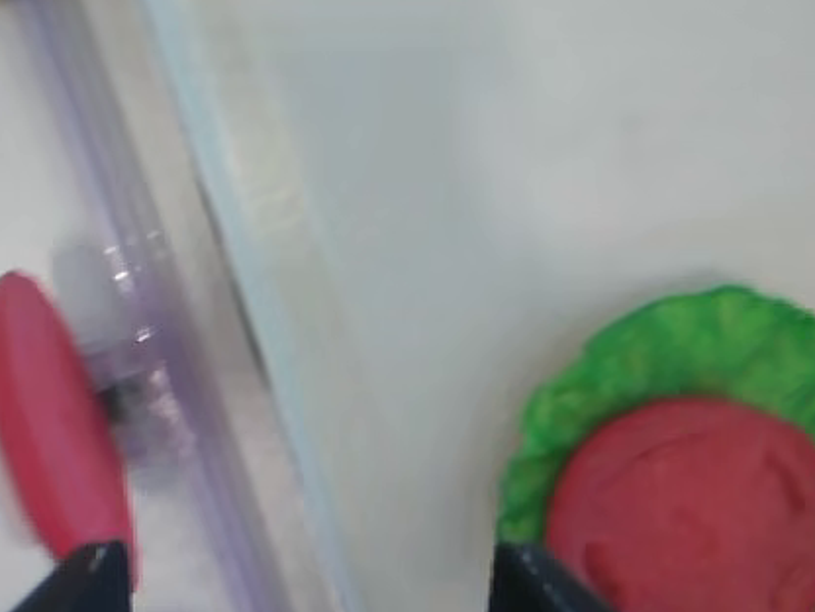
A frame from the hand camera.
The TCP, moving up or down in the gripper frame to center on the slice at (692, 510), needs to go 6.1 cm down.
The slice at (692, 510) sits 16.9 cm from the gripper's fingertips.
